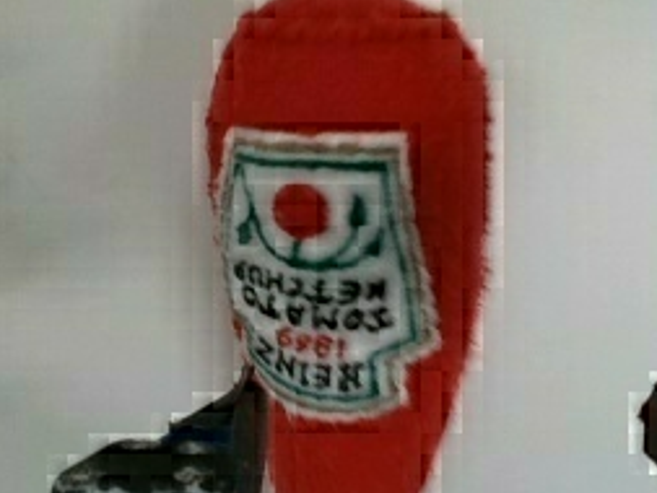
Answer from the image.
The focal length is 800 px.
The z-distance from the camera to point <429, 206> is 16.1 centimeters.
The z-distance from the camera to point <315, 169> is 15.6 centimeters.
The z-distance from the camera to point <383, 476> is 19.0 centimeters.
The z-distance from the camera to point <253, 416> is 14.1 centimeters.
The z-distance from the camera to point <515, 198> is 21.9 centimeters.
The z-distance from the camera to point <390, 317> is 16.8 centimeters.
